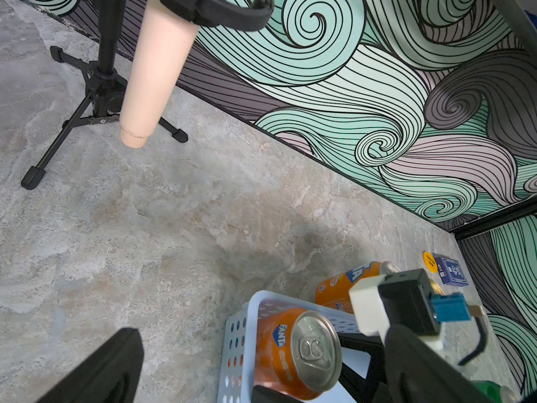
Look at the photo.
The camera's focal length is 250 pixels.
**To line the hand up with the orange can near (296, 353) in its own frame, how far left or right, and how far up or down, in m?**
Right 0.027 m and down 0.103 m

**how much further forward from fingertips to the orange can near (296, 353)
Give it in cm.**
6.2 cm

